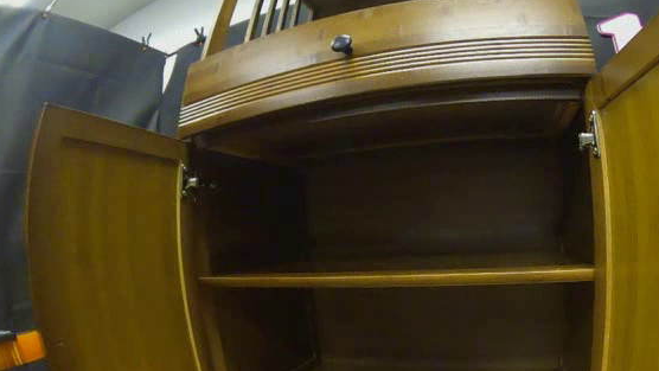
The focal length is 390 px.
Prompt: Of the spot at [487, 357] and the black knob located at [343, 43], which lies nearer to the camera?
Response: The black knob located at [343, 43]

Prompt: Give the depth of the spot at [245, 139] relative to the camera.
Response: 61.0 cm

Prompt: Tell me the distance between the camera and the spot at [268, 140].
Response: 65.2 cm

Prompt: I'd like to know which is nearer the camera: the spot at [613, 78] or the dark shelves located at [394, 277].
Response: The spot at [613, 78]

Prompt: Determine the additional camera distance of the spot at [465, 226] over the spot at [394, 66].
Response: 34.0 cm

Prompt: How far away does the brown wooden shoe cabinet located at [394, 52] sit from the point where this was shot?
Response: 45.1 cm

